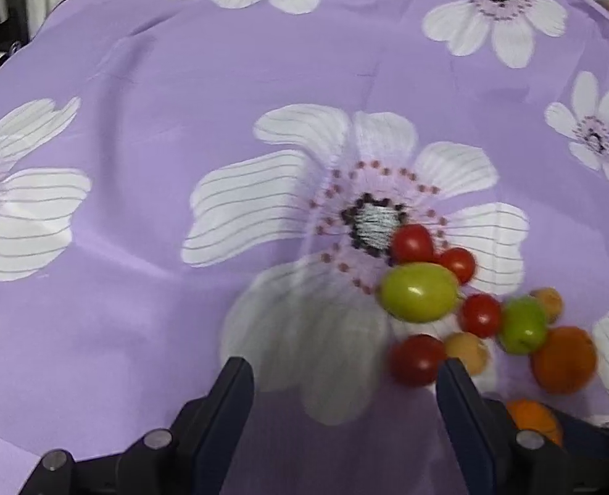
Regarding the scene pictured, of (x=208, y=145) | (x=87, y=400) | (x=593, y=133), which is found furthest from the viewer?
(x=593, y=133)

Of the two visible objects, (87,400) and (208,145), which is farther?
(208,145)

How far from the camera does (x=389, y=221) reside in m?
0.240

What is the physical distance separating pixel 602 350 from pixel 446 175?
177 mm

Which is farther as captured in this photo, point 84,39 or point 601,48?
point 601,48

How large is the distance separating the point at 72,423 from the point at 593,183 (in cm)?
55.3

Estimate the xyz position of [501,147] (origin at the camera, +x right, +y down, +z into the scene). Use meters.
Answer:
(0.196, -0.105, 0.337)

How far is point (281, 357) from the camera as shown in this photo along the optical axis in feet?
0.507

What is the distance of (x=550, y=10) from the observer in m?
0.395

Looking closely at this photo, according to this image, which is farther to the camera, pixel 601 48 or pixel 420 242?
pixel 601 48

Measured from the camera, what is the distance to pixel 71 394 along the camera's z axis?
0.462ft

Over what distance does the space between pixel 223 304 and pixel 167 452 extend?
0.100 meters

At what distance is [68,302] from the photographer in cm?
16.6

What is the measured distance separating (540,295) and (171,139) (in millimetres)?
275

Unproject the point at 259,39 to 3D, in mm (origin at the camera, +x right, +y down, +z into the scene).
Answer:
(-52, -215, 348)

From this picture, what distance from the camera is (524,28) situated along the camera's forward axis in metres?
0.412

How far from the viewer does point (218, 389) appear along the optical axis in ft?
0.323

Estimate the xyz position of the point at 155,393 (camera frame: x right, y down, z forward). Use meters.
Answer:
(-0.068, 0.064, 0.152)

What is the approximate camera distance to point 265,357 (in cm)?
15.0

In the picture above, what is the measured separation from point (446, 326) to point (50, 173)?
0.862 ft

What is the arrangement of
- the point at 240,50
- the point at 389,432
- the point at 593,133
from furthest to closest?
the point at 593,133
the point at 240,50
the point at 389,432

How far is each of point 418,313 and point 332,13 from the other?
1.320 ft

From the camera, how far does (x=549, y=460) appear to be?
0.056 m
